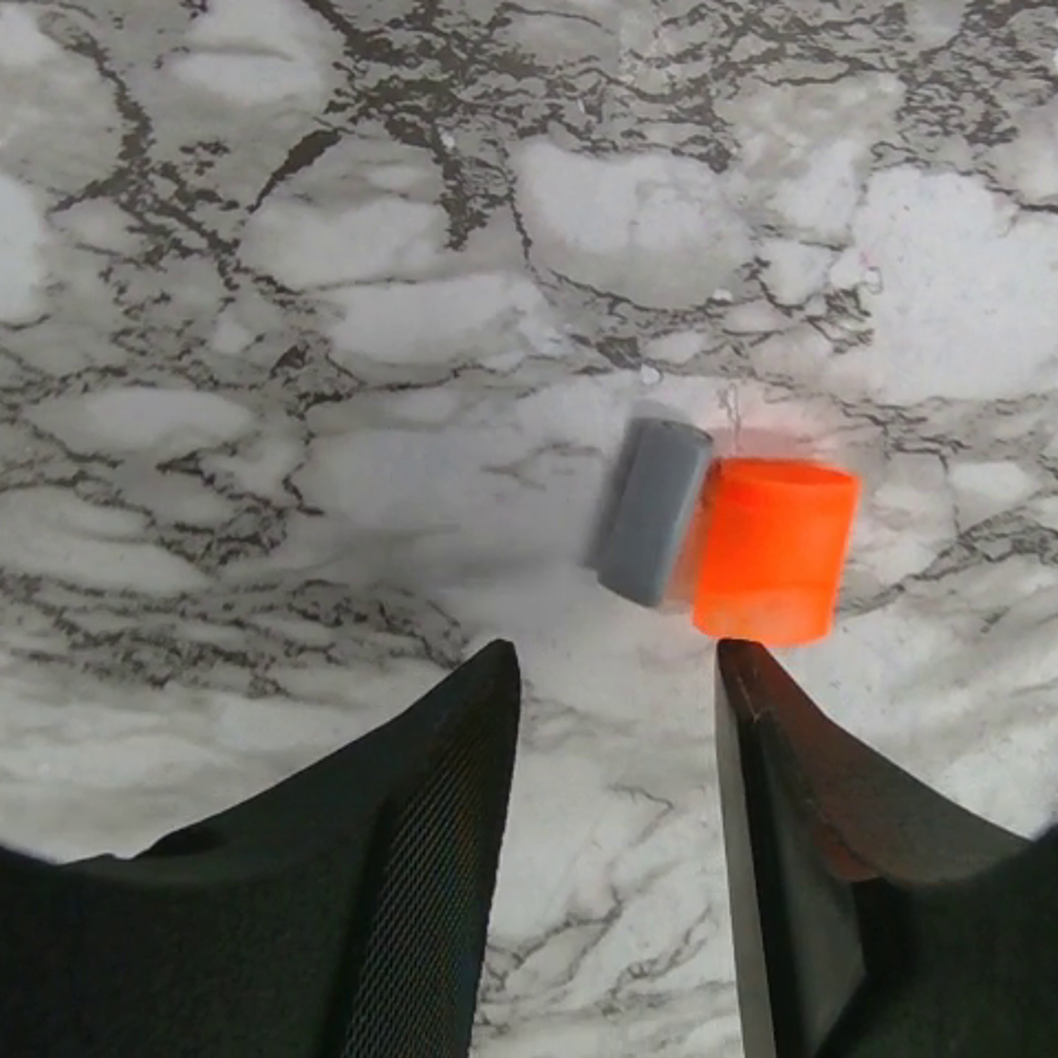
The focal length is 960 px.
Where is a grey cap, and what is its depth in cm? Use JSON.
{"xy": [671, 457], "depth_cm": 16.0}
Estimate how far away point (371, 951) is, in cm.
7.2
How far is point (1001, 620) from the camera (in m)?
0.216
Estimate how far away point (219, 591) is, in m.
0.146
